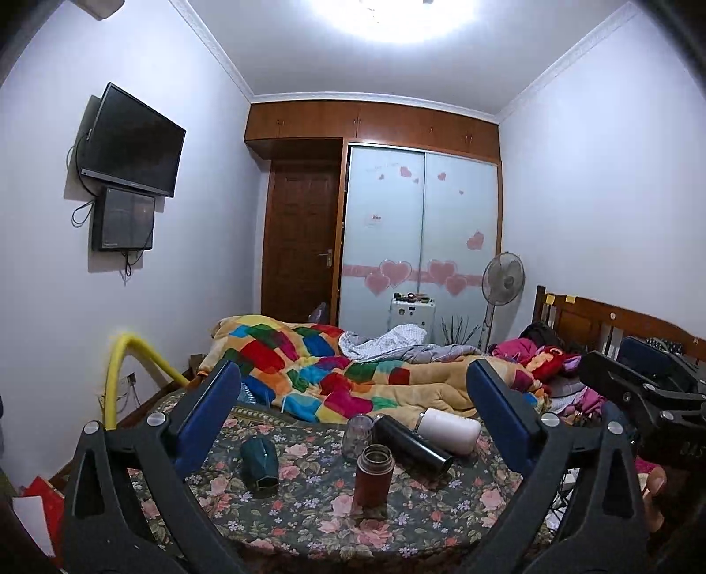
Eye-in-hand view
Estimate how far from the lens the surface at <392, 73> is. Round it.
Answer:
6 ft.
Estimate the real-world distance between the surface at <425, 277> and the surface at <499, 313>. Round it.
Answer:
3 ft.
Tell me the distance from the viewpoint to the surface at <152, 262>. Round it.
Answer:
4 ft.
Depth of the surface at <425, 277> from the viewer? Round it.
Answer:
8 ft.
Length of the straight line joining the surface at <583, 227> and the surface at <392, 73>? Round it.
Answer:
6 ft.
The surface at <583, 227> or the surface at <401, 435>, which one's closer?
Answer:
The surface at <401, 435>.
